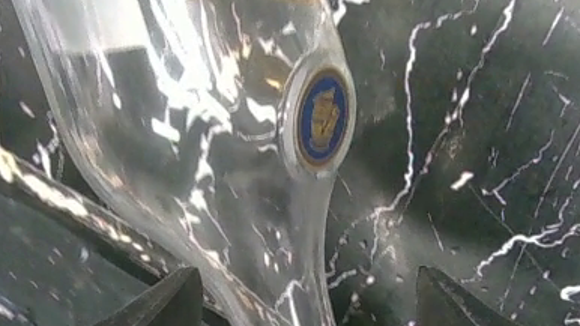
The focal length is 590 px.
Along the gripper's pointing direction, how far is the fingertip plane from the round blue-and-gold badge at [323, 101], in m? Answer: 0.044
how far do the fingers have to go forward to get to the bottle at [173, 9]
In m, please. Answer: 0.048
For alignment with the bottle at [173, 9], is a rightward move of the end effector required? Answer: No
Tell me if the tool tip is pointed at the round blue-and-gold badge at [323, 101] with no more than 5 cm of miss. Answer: Yes
